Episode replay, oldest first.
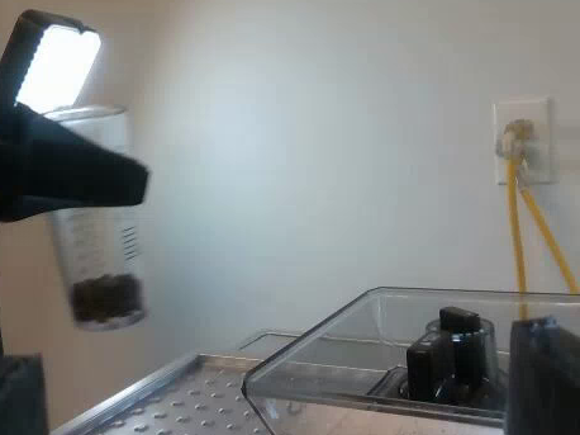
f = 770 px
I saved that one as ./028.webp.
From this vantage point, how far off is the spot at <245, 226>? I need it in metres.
1.34
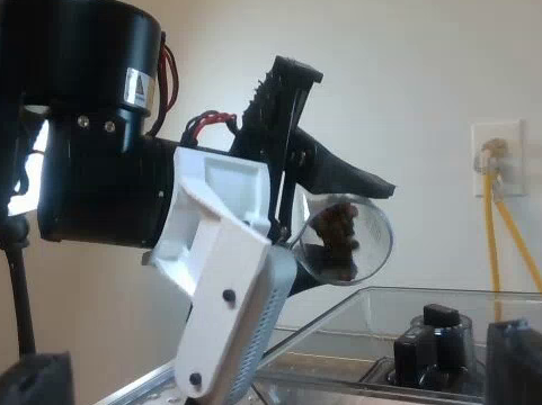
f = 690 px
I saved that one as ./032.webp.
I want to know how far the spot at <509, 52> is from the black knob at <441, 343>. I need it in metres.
0.85
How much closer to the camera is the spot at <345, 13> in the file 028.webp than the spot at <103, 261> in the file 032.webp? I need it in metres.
0.31
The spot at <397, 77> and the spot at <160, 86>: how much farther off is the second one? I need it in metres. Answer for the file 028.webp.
0.20
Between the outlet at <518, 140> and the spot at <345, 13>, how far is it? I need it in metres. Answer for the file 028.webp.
0.34
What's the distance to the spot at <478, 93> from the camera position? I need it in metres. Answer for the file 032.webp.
1.13
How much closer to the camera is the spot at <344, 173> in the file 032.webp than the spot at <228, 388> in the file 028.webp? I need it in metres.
0.11
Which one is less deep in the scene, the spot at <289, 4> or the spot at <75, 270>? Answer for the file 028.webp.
spot at <75, 270>
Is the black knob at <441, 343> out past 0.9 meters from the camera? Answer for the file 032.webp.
No.
